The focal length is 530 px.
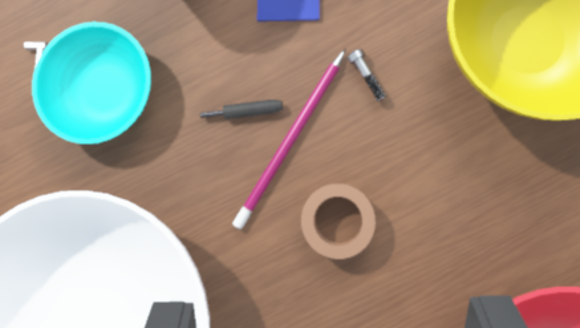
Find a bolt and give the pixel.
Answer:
(366, 73)

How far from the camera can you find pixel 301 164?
379mm

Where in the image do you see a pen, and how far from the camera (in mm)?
[288, 142], 373 mm

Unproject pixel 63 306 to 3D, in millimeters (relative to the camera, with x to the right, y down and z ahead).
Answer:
(-161, 99, 390)

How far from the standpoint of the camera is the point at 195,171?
388 mm

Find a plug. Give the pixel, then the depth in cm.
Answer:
(246, 109), 37.5 cm

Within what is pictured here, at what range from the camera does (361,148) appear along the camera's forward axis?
37.4 centimetres

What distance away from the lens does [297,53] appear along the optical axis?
1.256ft

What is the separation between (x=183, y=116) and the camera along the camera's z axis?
0.39 metres

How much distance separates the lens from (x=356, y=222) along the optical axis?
37.3cm

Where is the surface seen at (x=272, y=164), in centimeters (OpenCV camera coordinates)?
(-1.2, -0.1, 37.4)

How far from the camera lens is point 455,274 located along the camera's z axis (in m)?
0.36

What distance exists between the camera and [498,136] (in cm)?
36.4
